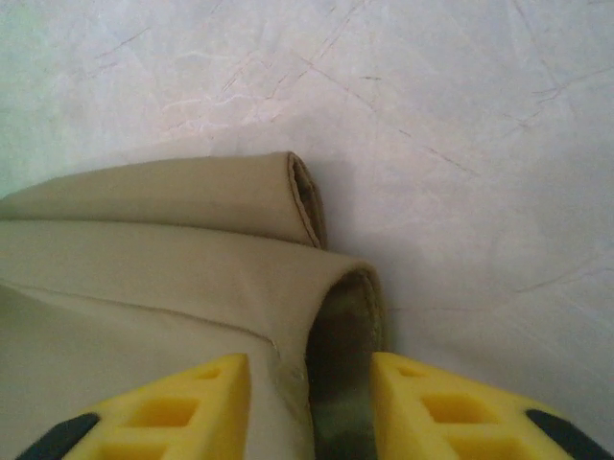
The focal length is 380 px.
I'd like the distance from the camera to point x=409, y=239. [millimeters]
From the viewpoint of this photo, point x=409, y=239 is 102 millimeters away.

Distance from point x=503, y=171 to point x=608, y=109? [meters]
Point x=608, y=109 and point x=503, y=171 sit about 0.022 meters from each other.

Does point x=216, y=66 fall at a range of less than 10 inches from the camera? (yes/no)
Yes.

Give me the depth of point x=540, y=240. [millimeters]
Relative to the camera, point x=540, y=240 sits at a depth of 84 millimeters.

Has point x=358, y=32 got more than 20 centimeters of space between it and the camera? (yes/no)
No.

